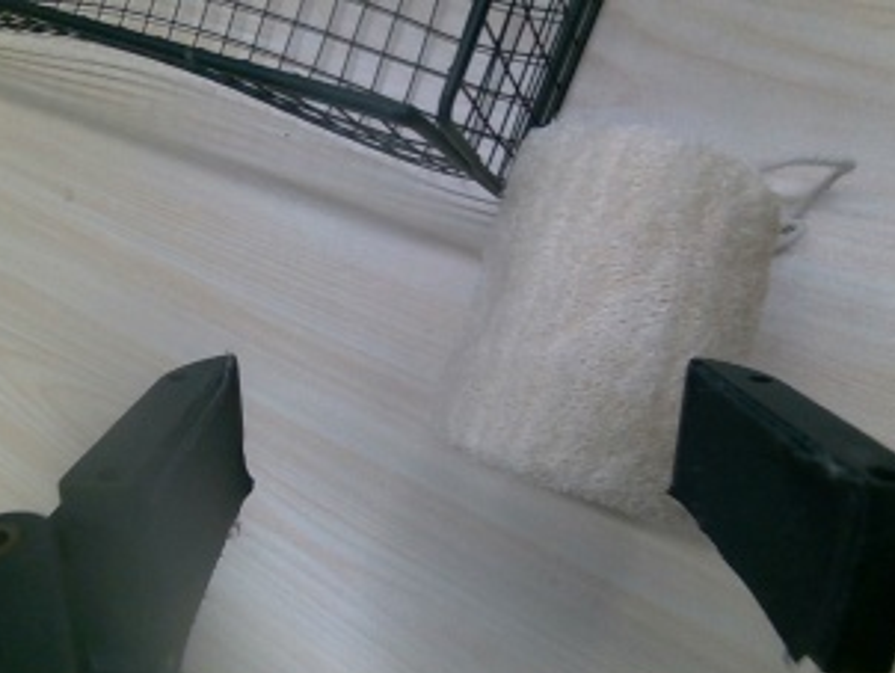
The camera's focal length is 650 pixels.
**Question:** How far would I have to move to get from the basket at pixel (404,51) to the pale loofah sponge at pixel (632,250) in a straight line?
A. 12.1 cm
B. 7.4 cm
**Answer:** A

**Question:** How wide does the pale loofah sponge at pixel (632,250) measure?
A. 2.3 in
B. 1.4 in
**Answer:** A

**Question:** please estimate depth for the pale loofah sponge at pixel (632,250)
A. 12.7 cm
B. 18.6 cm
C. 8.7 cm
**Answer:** A

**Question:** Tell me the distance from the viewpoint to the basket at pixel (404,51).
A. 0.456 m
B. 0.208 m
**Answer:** B

